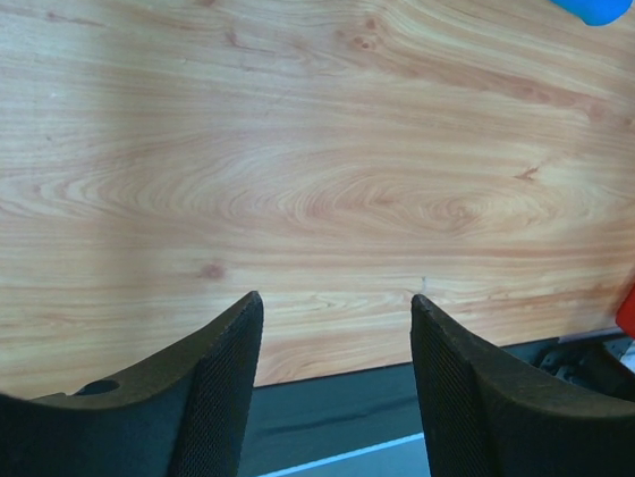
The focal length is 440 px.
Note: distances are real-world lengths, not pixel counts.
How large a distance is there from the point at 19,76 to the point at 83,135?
0.112 ft

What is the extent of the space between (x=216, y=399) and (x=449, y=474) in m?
0.05

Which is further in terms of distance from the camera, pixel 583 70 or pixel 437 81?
pixel 583 70

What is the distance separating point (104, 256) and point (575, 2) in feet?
1.07

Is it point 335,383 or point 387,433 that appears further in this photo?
point 387,433

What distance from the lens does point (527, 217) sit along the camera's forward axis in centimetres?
38.7

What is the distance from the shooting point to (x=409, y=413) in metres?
0.48

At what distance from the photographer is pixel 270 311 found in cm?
32.8

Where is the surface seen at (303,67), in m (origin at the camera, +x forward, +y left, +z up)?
(0.244, 0.008, 0.094)

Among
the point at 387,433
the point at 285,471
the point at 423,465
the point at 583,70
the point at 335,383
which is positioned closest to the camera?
the point at 583,70

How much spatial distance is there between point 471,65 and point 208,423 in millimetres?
275

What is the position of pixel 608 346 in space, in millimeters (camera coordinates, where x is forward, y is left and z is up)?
(584, -401, -149)

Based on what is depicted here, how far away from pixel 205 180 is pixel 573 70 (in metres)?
0.28

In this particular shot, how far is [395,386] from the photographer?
0.44 metres

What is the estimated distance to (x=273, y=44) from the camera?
23.2cm

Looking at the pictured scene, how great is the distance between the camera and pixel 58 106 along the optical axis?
21.1 cm

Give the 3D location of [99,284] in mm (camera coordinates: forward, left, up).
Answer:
(265, 128, -27)

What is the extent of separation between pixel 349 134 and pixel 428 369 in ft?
0.62

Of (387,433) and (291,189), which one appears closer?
(291,189)

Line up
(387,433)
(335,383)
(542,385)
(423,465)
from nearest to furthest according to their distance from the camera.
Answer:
(542,385) < (335,383) < (387,433) < (423,465)

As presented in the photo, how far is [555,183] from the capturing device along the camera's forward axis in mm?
378

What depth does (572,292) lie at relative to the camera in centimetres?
49.0

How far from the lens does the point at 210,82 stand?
230mm
